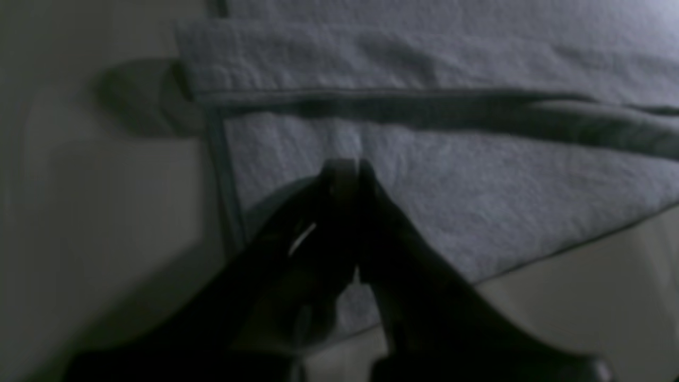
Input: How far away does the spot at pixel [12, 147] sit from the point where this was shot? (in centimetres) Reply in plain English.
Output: The distance between the lens and the spot at pixel [12, 147] is 10.4 cm.
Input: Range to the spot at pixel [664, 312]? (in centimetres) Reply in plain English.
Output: Looking through the camera, the spot at pixel [664, 312] is about 16.1 cm away.
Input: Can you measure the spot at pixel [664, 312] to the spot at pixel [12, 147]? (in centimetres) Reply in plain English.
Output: The distance of the spot at pixel [664, 312] from the spot at pixel [12, 147] is about 32.3 cm.
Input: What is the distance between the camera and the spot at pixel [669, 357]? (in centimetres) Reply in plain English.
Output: The distance from the camera to the spot at pixel [669, 357] is 15.5 cm.
